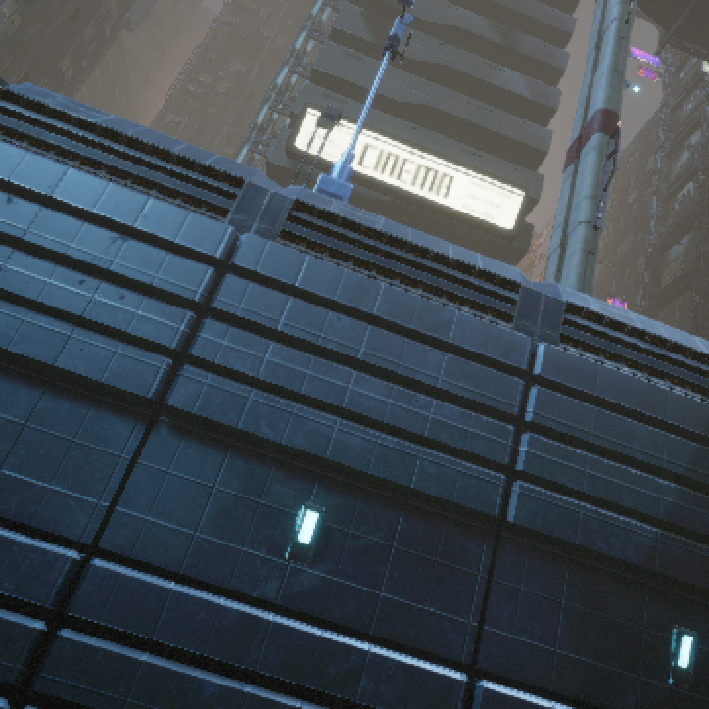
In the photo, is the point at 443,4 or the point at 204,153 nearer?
the point at 204,153

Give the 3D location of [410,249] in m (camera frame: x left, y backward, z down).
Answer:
(-1.18, -12.86, -2.19)

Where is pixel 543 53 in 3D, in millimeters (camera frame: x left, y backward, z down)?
(-10091, -32409, -16010)

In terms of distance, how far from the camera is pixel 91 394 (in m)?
10.2

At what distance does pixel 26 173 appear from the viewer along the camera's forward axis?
11245mm

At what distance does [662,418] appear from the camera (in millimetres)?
11797

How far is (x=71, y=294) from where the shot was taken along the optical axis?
34.7ft

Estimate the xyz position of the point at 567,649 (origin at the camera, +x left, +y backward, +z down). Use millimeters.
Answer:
(-3453, -10090, 4741)

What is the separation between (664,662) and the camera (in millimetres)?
10289

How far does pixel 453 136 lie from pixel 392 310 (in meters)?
22.0

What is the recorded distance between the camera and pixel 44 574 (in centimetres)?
900

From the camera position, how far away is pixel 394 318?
37.8ft

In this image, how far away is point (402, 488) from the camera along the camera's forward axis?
1042 centimetres

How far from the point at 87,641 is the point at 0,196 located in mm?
7368

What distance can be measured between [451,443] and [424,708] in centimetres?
400

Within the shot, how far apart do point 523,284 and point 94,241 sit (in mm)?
8328

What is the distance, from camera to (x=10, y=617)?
876 centimetres

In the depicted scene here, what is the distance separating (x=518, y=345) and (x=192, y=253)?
20.5 feet

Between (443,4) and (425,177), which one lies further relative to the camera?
(443,4)

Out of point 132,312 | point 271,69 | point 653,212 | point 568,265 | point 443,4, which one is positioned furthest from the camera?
point 271,69

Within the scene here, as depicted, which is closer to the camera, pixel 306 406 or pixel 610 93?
pixel 306 406

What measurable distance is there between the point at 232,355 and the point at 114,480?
2.64 metres

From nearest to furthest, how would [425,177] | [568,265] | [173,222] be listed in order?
[173,222] → [568,265] → [425,177]
